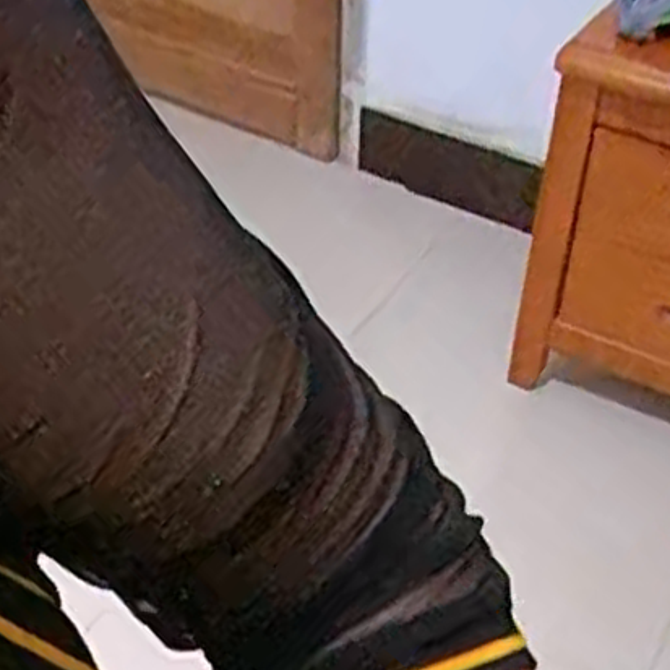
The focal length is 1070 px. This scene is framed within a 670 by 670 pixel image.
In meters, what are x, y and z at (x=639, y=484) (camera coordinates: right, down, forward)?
(0.475, 0.229, 1.607)

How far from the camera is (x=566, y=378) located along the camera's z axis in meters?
1.615

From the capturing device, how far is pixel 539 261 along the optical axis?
155.1 cm

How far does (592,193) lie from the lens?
1425 millimetres

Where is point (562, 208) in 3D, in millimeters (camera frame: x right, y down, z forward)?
(314, -170, 1486)

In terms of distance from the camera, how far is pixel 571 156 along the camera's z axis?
4.762 feet

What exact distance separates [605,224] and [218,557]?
1217mm

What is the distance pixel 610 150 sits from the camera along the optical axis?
140.0 cm

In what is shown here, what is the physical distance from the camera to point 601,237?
1.446m

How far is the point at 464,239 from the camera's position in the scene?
1956mm

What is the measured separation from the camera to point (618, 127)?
4.407 feet

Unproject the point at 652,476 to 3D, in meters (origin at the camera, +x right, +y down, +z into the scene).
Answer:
(0.489, 0.213, 1.587)

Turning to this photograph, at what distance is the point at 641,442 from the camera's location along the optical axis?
5.190ft
